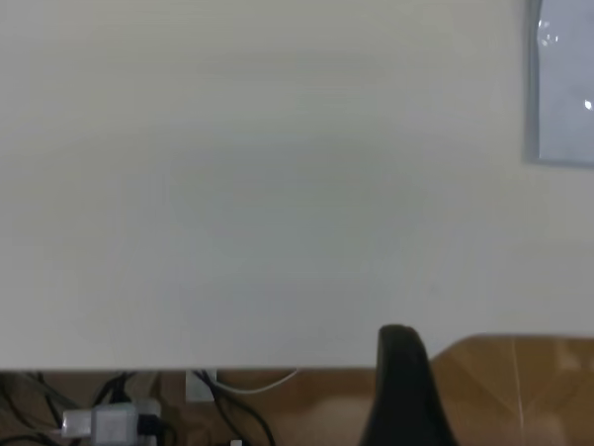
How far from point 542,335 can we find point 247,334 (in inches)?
8.56

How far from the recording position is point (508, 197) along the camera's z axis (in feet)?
1.57

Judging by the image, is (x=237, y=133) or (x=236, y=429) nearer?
(x=237, y=133)

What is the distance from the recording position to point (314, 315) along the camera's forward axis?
44.7 cm

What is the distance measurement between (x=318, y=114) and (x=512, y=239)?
183 millimetres

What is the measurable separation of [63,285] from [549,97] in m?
0.41

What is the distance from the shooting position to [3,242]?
458 mm

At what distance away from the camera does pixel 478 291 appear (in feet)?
1.49

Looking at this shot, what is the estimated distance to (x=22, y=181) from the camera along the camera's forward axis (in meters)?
0.47

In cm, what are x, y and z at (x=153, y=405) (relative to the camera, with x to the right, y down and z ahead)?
(-28.2, 36.1, 119.9)

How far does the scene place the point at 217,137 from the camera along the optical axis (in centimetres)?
48.8

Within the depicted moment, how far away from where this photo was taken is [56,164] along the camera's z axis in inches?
18.78

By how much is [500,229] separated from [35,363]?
0.36m

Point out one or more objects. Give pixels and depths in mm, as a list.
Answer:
- bag (573, 73): 510 mm
- wooden floor (534, 390): 1218 mm

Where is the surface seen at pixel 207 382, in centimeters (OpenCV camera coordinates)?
(-18.0, 32.0, 121.8)

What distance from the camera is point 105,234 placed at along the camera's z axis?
462 millimetres

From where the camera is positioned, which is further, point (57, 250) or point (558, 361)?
point (558, 361)
